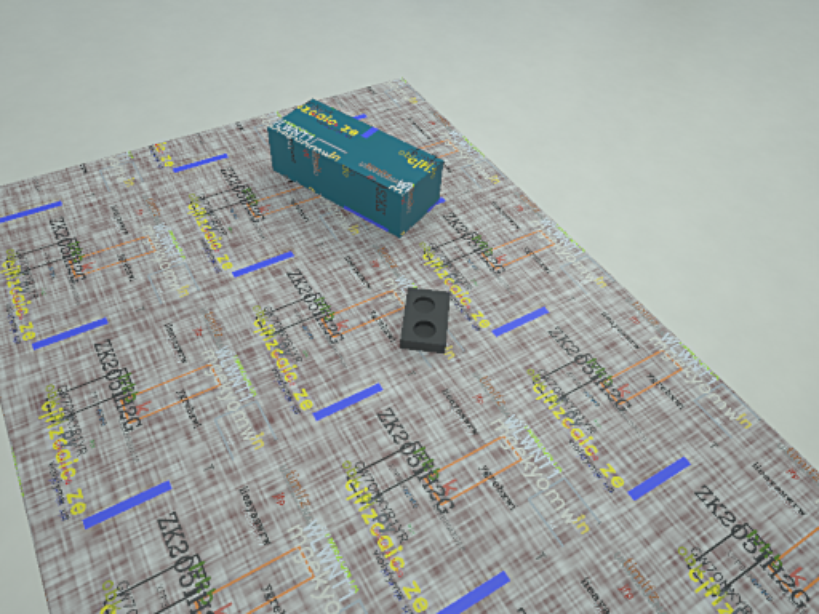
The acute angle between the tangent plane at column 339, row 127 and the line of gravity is 90 degrees.
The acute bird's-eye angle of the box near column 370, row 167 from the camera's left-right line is 36 degrees.
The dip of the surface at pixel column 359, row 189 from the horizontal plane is 90 degrees.
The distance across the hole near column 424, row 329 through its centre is 2 cm.
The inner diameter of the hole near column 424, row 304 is 2 cm.
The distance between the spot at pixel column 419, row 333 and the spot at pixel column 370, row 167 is 18 cm.
